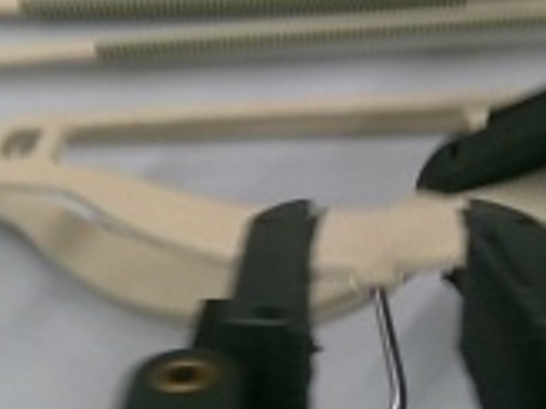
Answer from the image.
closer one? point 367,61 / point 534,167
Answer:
point 534,167
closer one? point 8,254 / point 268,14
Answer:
point 8,254
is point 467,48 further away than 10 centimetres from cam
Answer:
yes
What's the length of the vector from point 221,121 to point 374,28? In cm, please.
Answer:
6.5
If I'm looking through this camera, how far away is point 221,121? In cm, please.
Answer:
23.1
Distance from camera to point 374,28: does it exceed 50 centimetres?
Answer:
no
